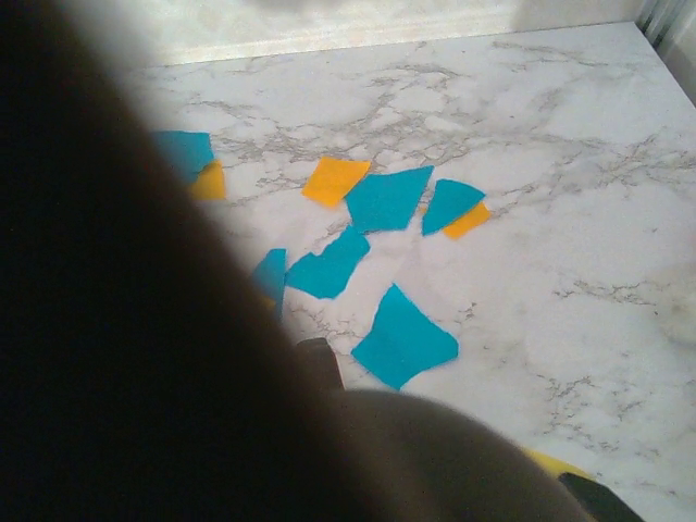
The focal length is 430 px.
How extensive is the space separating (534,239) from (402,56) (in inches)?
10.79

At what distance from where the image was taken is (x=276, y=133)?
439 millimetres

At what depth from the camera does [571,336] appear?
31.5 centimetres

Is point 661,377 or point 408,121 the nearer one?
point 661,377

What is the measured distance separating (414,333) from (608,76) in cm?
36.8

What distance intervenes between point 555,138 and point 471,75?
120mm

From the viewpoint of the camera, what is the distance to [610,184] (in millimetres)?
384

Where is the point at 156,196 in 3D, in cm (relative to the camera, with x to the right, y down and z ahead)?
(-18.1, -6.5, 40.3)

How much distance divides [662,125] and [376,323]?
13.81 inches

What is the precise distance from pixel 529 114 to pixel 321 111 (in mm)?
214

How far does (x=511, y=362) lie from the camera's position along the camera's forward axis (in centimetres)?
30.8

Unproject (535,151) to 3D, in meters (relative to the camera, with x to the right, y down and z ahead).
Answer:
(0.180, -0.108, 0.408)

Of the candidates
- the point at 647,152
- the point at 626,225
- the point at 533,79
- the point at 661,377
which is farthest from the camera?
the point at 533,79

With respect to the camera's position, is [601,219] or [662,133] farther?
[662,133]

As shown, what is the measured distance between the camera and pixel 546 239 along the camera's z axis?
1.174 feet

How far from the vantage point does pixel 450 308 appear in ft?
1.09

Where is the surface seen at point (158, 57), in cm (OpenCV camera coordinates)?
(-22.2, -24.4, 49.8)

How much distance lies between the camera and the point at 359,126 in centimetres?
43.8

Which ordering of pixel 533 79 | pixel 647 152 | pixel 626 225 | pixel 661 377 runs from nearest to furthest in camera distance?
pixel 661 377
pixel 626 225
pixel 647 152
pixel 533 79

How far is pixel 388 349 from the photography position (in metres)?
0.32

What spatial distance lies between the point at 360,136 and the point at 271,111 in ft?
0.34

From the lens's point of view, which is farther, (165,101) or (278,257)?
(165,101)

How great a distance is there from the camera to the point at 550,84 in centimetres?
45.4
